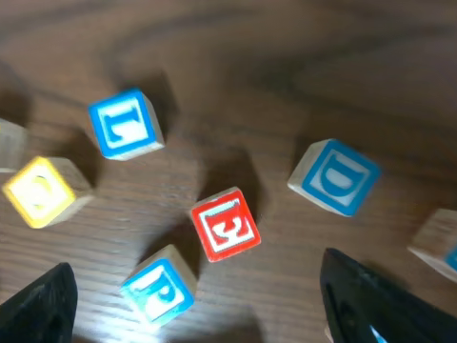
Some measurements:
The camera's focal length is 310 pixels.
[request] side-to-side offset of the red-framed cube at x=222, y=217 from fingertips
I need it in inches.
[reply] 0.7 inches to the right
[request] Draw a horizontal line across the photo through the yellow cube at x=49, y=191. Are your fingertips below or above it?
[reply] below
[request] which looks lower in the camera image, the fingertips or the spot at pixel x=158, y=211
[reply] the fingertips
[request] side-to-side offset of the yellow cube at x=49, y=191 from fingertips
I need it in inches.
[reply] 3.0 inches to the left
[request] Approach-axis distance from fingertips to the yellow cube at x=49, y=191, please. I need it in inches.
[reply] 3.0 inches
